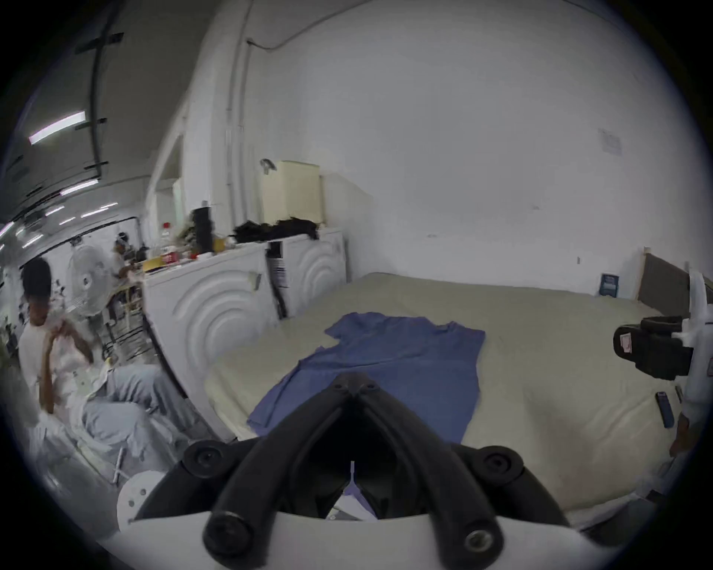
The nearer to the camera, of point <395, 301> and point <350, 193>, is point <395, 301>.
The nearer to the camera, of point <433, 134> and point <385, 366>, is point <385, 366>.
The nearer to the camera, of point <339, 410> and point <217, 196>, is point <339, 410>.
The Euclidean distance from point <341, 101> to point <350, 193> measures 0.768 metres.
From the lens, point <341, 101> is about 1.187 metres away.
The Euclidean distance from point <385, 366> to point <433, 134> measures 1.300 metres.
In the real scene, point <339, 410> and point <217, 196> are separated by 1.849 metres, point to point.
